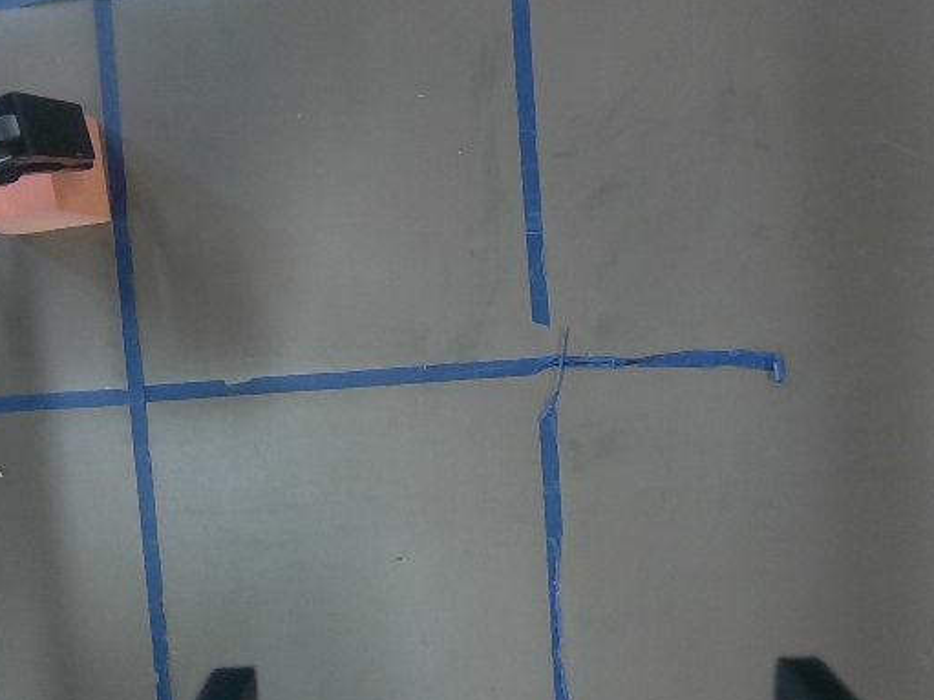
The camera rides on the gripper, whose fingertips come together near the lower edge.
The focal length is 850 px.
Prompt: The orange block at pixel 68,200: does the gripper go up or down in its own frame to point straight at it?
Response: Up

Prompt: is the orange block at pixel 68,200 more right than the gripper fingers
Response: No

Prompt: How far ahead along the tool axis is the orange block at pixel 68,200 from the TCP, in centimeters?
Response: 31.1 centimeters

